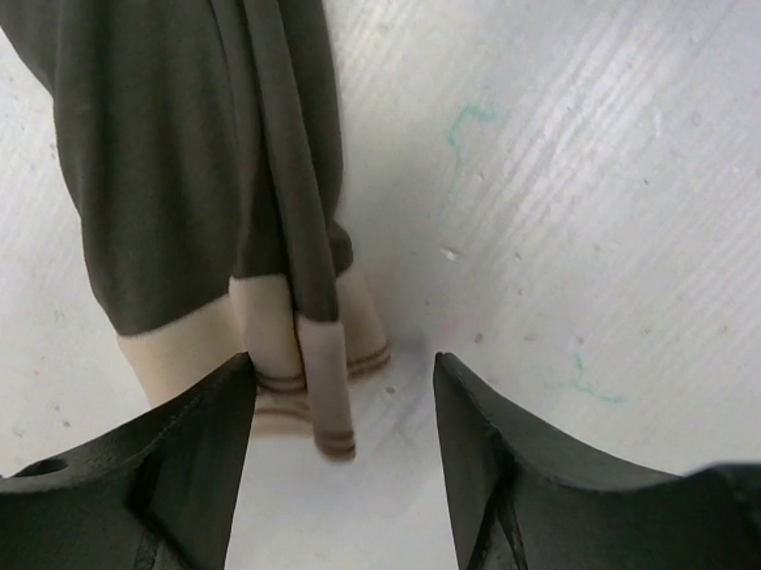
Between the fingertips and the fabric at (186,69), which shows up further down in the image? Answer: the fingertips
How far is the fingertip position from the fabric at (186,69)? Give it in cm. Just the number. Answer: 9.1
